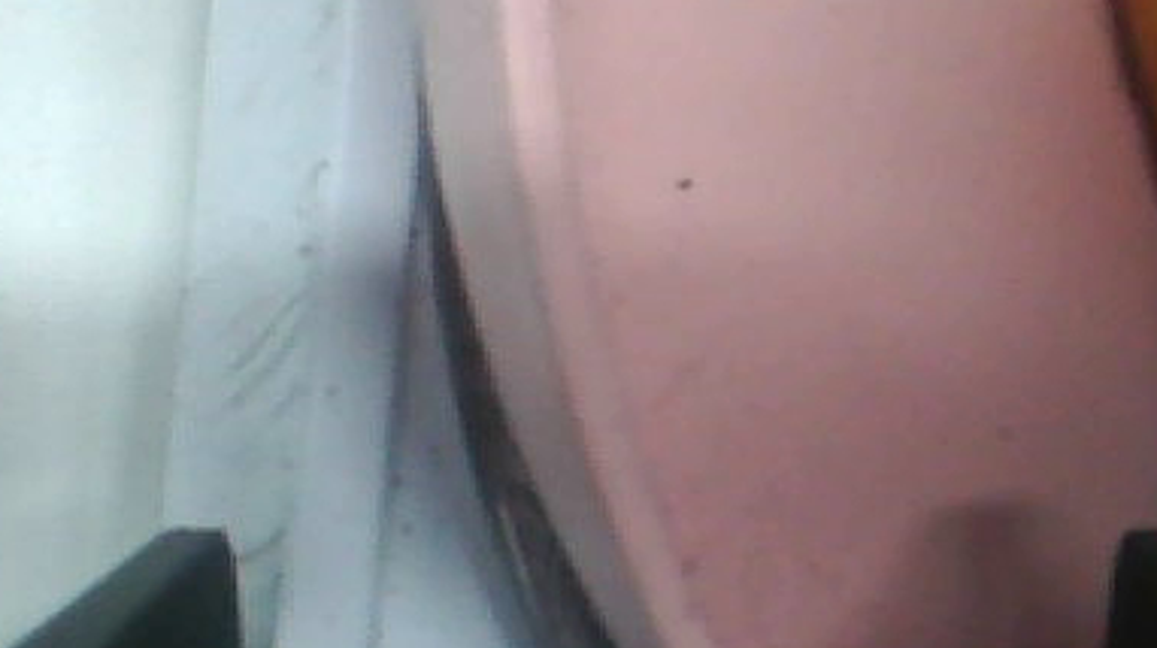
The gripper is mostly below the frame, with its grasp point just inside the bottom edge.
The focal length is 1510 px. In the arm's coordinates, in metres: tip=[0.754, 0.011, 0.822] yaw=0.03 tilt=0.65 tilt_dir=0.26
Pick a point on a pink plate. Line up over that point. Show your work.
Pink plate: pixel (858, 328)
Where the gripper would land: (518, 528)
Offset right in the picture ≈ 0.032 m
Offset up in the picture ≈ 0.016 m
Picture right, in the arm's axes = (cos(yaw), sin(yaw)) = (cos(0.03), sin(0.03)) = (1.000, 0.030)
Picture up, in the arm's axes = (-sin(yaw), cos(yaw)) = (-0.030, 1.000)
Move = offset right × picture right + offset up × picture up = 0.032 × (1.000, 0.030) + 0.016 × (-0.030, 1.000) = (0.032, 0.017) m
Target = tip + move = (0.754, 0.011) + (0.032, 0.017) = (0.786, 0.028) m
Distance to move = √(0.032² + 0.017²) = 0.036 m
Lined up already (within 0.02 m)? 0.036 ≥ 0.02, so no
